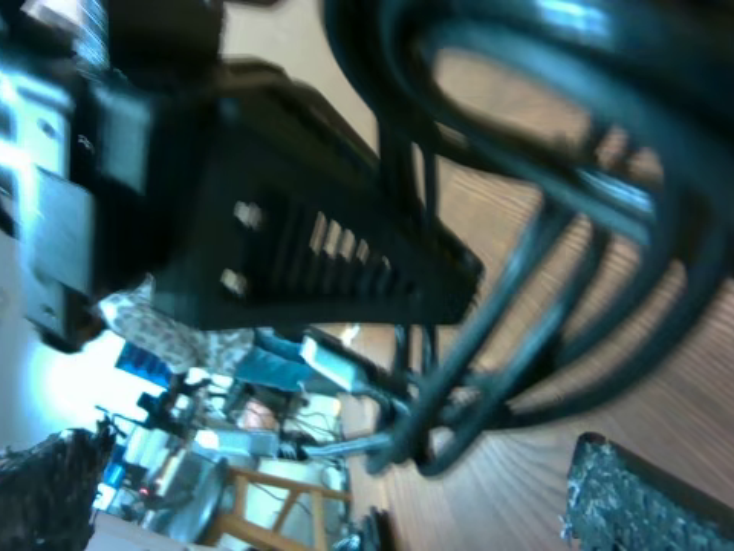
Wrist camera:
Measured from the camera, point 303,247 is 130 millimetres away.
The depth of point 57,381 is 3477 millimetres.
Of the two, point 639,449 and point 60,476, the farther is point 639,449.
The z-distance from the camera to point 159,311 is 136 millimetres.
Point 482,320 is at a depth of 131 millimetres.
